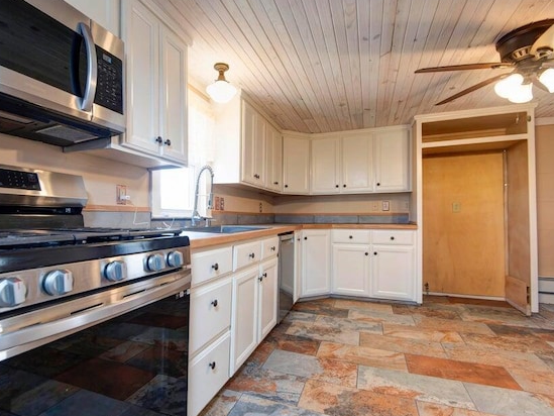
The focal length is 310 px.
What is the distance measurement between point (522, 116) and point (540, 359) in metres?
2.43

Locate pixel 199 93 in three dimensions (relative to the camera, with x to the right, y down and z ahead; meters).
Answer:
(-0.68, -0.99, 2.63)

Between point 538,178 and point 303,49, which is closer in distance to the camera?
point 303,49

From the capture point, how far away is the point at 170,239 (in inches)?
44.6

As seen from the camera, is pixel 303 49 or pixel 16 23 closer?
pixel 16 23

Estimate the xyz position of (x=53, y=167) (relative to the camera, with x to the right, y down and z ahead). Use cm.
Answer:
(-104, -19, 137)

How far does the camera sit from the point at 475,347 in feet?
7.96

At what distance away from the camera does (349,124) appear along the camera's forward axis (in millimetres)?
3868

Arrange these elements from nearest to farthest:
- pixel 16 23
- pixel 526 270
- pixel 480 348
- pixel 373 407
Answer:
pixel 16 23
pixel 373 407
pixel 480 348
pixel 526 270

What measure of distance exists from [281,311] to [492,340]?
171 centimetres

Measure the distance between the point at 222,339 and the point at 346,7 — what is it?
1929mm

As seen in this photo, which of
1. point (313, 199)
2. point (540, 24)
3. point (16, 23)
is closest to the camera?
point (16, 23)

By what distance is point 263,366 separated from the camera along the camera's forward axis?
6.68 feet

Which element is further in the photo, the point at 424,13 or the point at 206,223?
the point at 206,223

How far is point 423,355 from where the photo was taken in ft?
7.41

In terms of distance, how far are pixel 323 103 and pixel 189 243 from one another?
2.39 metres

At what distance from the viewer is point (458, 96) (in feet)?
8.12

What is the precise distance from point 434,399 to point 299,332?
1116 millimetres

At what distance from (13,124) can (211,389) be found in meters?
1.46

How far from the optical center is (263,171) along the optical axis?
3399 mm

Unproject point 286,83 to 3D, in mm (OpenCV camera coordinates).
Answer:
(71, -1075, 2668)

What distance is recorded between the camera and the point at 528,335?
8.89ft

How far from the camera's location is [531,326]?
2.94 m
